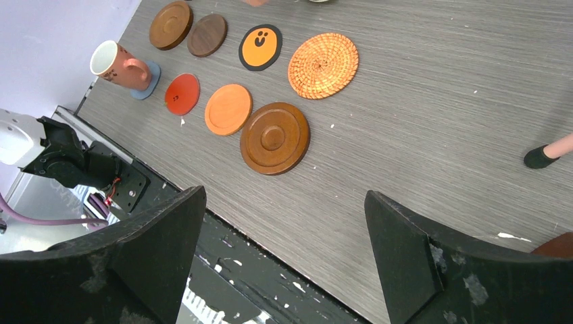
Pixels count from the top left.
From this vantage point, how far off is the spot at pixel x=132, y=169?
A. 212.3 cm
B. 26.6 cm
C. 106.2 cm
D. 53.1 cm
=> D
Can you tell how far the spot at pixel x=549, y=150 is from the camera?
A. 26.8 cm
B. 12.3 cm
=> A
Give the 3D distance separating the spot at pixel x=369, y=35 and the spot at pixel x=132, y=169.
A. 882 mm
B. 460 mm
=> B
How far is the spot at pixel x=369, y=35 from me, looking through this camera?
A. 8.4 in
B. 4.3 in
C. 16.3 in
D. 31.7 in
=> C
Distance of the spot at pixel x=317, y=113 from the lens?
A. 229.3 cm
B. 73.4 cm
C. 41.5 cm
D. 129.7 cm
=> C
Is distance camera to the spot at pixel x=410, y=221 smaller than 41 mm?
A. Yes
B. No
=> B
